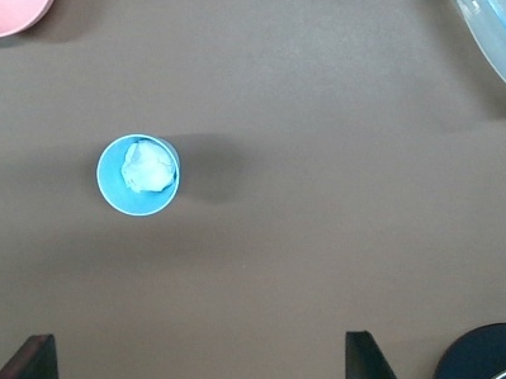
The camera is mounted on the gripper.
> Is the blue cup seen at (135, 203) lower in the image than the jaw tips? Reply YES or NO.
NO
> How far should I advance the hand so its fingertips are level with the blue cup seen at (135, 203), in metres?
0.334 metres
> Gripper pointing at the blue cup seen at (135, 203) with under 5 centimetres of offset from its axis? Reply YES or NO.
NO
